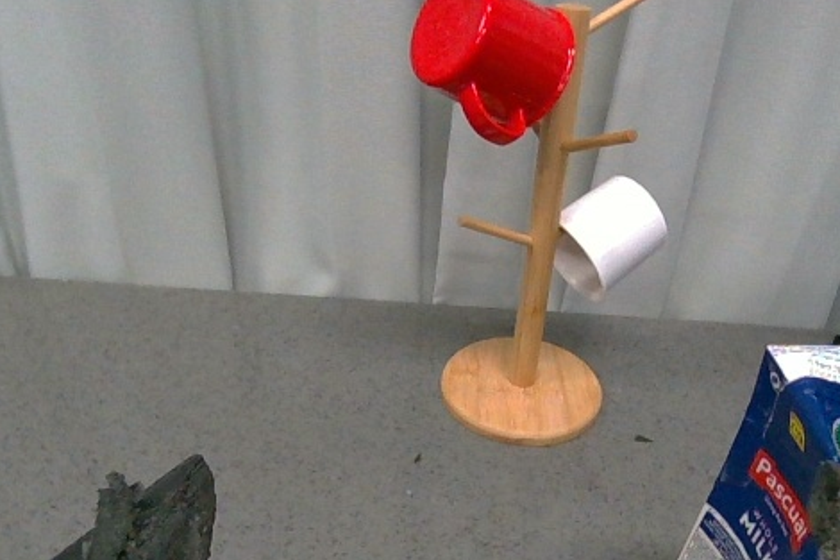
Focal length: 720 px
**Question:** Is the gripper's alignment error with respect to the red mug at most 40mm?
1. No 2. Yes
**Answer:** 2.

**Question:** With the wrist camera held in place, toward which side should the small smooth white cup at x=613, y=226 be moved to centre it horizontally in the image?
1. left 2. right
**Answer:** 1.

**Question:** Does the red mug need to move down or up in the image so that it reaches the small smooth white cup?
1. up 2. down
**Answer:** 2.

**Question:** Say the robot moves its gripper 190mm forward in the direction it's pointing. Would the fingertips end up short of where they'd be level with the red mug?
1. No 2. Yes
**Answer:** 2.

